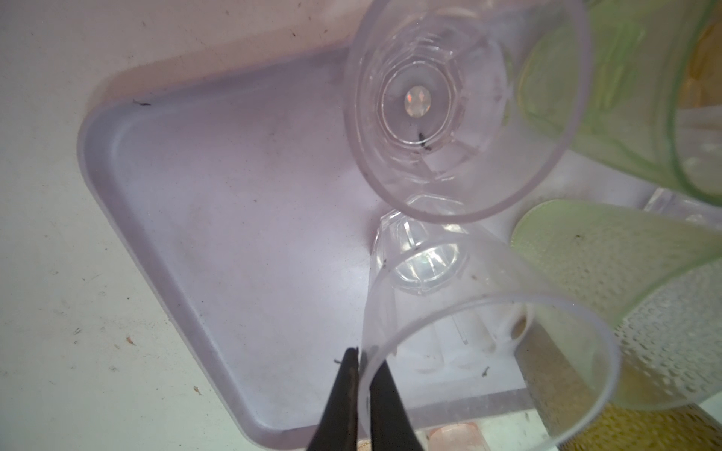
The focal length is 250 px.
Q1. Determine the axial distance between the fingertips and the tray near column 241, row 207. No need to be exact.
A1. 76 millimetres forward.

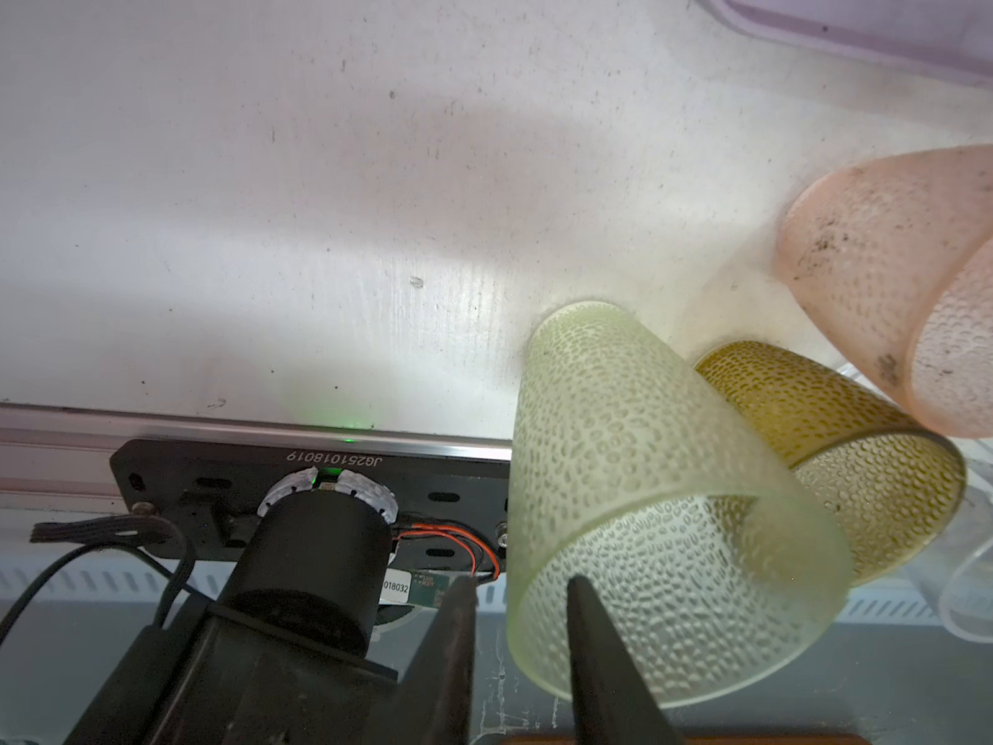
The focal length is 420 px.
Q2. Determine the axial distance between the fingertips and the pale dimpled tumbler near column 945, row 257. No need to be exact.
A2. 37 millimetres forward.

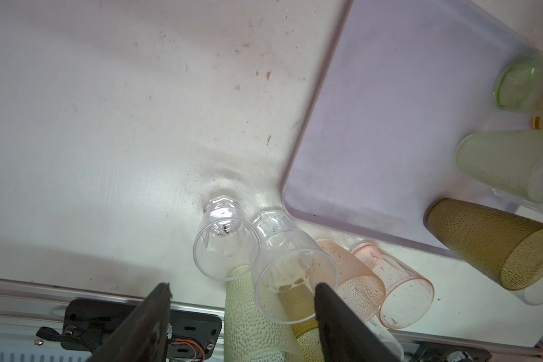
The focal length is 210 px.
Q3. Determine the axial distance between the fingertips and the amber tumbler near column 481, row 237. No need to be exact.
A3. 123 millimetres forward.

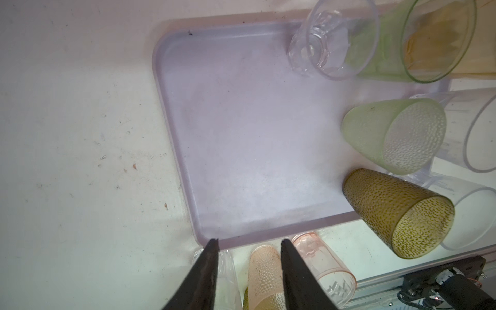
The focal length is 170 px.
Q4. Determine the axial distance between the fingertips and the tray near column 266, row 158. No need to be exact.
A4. 147 millimetres forward.

